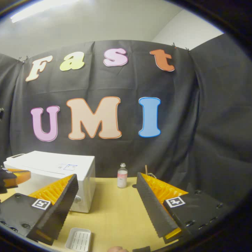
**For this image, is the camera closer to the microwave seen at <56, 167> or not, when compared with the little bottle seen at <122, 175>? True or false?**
true

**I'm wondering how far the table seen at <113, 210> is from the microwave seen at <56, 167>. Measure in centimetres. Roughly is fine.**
35 centimetres

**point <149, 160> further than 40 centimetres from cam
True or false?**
true

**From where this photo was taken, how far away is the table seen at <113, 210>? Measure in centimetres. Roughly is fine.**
39 centimetres

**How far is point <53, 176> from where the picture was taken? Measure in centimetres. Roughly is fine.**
30 centimetres

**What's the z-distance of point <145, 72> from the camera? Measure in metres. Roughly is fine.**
0.76 metres

